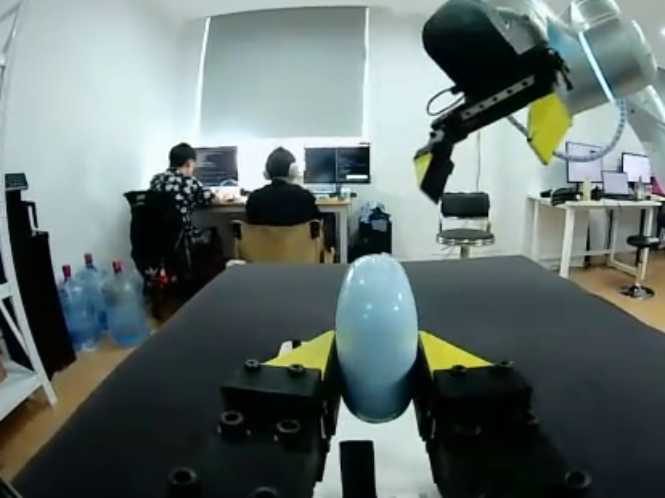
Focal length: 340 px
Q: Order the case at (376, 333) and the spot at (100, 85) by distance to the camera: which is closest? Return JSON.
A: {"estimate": "case at (376, 333)"}
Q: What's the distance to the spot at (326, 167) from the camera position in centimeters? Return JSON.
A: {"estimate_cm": 272}
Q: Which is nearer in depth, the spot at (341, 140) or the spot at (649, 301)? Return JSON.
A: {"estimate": "spot at (649, 301)"}
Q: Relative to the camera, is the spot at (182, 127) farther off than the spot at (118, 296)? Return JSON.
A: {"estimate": true}
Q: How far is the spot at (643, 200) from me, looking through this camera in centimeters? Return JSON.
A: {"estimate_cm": 215}
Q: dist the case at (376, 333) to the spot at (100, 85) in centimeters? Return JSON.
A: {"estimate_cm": 265}
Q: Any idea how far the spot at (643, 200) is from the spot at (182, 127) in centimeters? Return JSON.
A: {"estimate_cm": 445}
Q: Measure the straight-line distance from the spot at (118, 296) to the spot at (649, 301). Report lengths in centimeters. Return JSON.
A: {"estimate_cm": 352}
